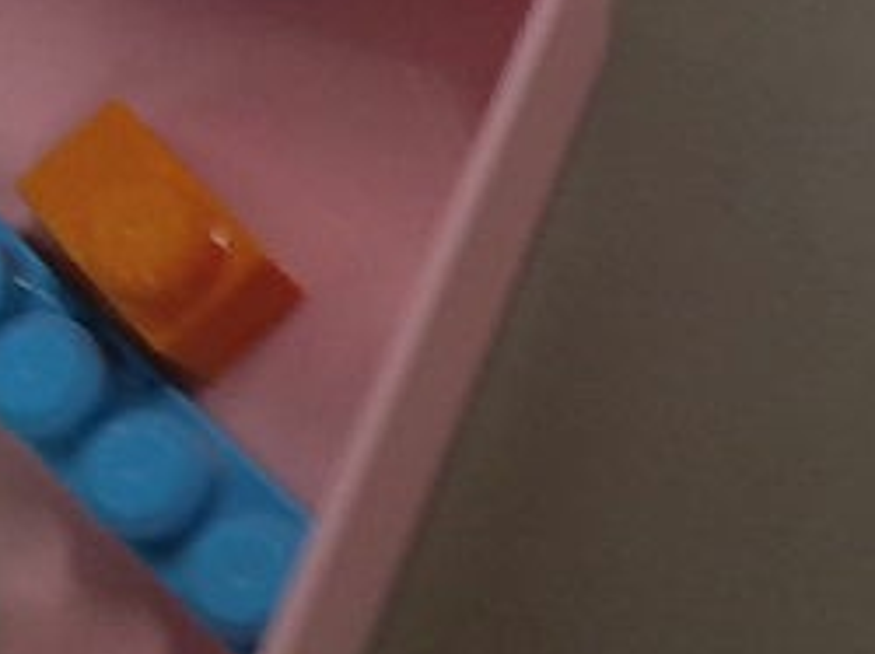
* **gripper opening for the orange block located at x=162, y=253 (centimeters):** 3
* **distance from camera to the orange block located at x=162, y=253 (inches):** 13
